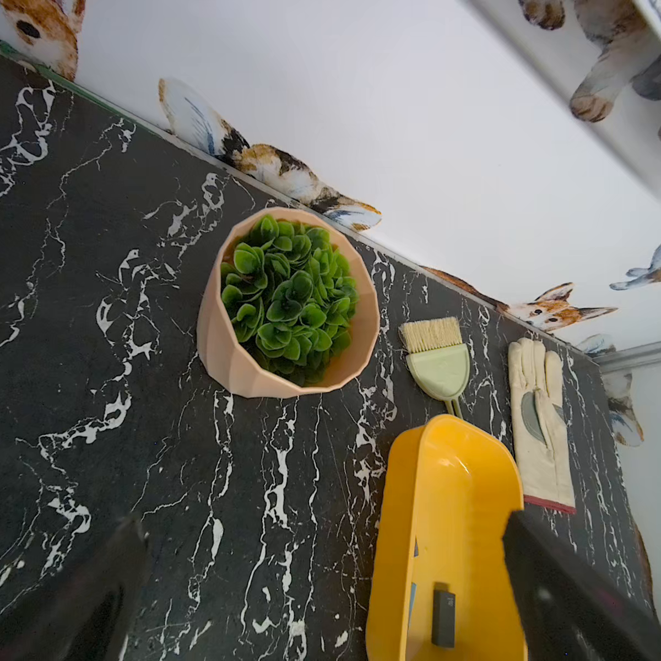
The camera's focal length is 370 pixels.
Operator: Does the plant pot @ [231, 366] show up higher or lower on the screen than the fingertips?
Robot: The plant pot @ [231, 366] is higher in the image.
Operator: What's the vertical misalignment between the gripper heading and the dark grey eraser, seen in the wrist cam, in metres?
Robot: Go 0.33 m down.
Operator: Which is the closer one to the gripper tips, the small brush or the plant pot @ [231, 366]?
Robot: I'd say the plant pot.
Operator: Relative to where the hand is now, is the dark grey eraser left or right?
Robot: Should be right.
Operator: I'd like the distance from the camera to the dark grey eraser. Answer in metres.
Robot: Depth: 0.38 m.
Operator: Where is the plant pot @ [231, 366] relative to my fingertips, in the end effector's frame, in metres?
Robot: Move the gripper 0.07 m left, 0.06 m down and 0.16 m forward.
